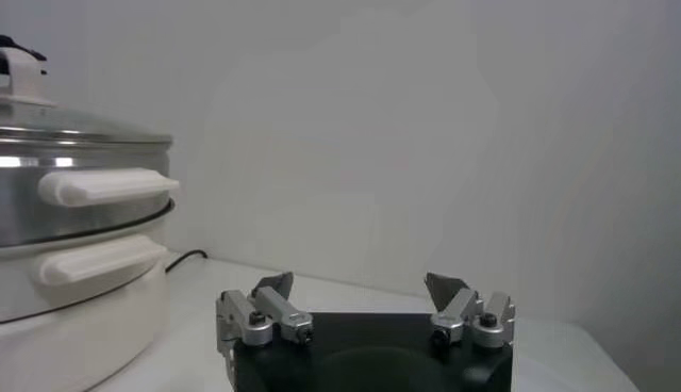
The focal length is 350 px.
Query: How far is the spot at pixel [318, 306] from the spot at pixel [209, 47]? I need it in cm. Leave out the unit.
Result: 46
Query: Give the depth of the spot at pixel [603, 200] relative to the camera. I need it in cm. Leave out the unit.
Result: 48
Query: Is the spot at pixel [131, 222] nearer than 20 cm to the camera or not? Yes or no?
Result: no
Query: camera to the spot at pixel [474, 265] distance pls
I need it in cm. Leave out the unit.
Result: 54
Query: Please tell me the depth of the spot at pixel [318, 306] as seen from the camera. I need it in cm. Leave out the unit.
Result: 51
